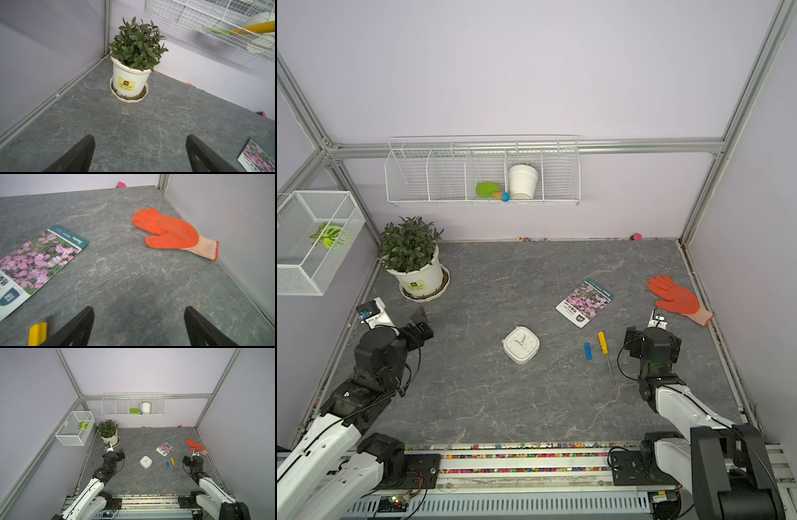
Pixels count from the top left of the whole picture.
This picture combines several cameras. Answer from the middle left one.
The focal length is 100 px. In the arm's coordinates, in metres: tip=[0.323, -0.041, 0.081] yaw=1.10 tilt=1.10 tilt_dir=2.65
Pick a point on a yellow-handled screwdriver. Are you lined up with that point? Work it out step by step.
Yellow-handled screwdriver: at (38, 333)
Spot straight below the gripper: (137, 320)
Offset right in the picture: about -0.129 m
Offset up in the picture: about -0.016 m
Picture right, in the arm's axes = (cos(yaw), sin(yaw)) = (cos(1.10), sin(1.10)) = (0.454, 0.891)
Picture up, in the arm's axes = (-sin(yaw), cos(yaw)) = (-0.891, 0.454)
Move = offset right * picture right + offset up * picture up = -0.129 * (0.454, 0.891) + (-0.016) * (-0.891, 0.454) = (-0.044, -0.122) m
Target = tip + move = (0.323, -0.041) + (-0.044, -0.122) = (0.279, -0.163) m
Distance to move = sqrt((-0.044)^2 + (-0.122)^2) = 0.130 m
Lined up (within 0.02 m)? 0.130 >= 0.02, so no
